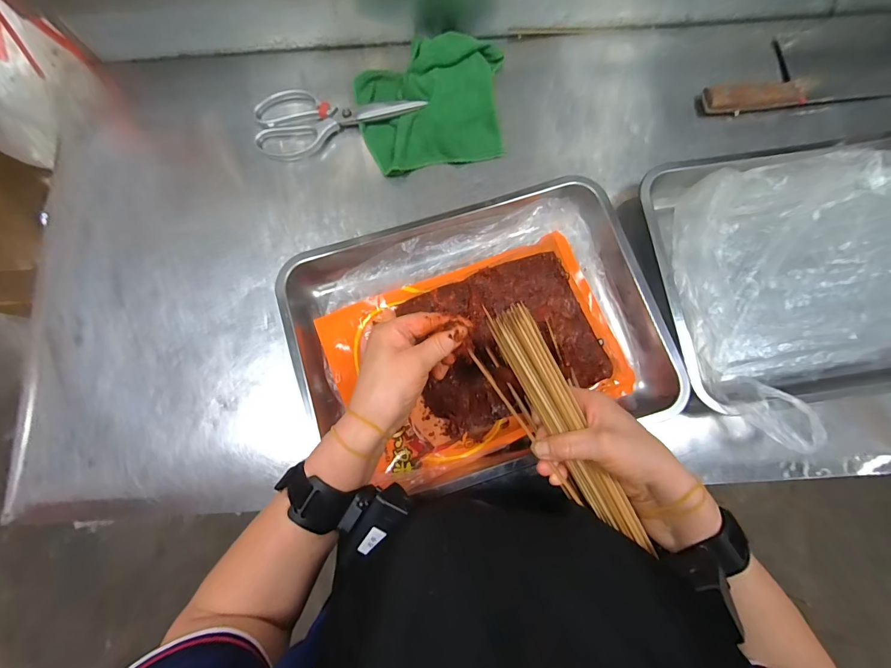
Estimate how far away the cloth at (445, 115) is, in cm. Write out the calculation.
Edge pixels: (354, 99), (495, 99)
Actual size ≈ 18.3 cm
Apparent size = 495 - 354 = 141 px
Focal length ≈ 390 px
Depth = focal length × actual size / apparent size = 390 × 18.3 / 141 = 50.6 cm
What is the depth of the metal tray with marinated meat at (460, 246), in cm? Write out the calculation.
Edge pixels: (300, 392), (650, 287)
Actual size ≈ 40.8 cm
Apparent size = √((650 - 300)² + (392 - 287)²) = 365 px
Depth = focal length × actual size / apparent size = 390 × 40.8 / 365 = 43.6 cm
